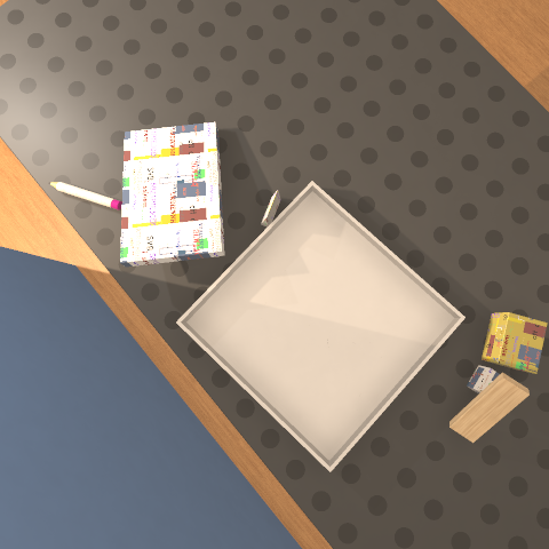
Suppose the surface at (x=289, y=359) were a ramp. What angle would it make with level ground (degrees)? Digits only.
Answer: 0
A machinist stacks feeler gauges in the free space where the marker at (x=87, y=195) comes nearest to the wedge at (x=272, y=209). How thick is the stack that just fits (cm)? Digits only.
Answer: 22.2
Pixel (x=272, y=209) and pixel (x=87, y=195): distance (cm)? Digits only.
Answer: 29.4
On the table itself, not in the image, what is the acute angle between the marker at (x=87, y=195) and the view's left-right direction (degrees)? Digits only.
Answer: 19
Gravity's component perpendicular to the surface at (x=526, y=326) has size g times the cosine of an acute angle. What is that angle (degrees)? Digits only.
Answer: 0
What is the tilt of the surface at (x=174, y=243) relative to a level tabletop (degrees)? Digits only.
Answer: 11
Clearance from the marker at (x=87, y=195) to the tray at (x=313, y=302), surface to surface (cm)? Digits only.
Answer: 19.7
